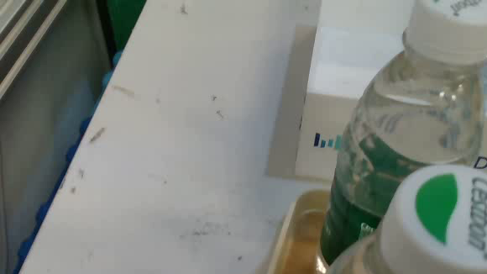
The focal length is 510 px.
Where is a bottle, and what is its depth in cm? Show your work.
Pixel: (416, 118)
Endpoints: (347, 125), (476, 152)
Span in the image = sqrt((476 - 347)^2 + (152 - 125)^2) = 132 px
Real span ≈ 5.5 cm
Distance = focal length * real span / span in the image = 510 * 5.5 / 132 = 21.2 cm
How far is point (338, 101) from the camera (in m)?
0.32
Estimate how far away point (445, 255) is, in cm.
11.4
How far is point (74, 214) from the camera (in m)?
0.35
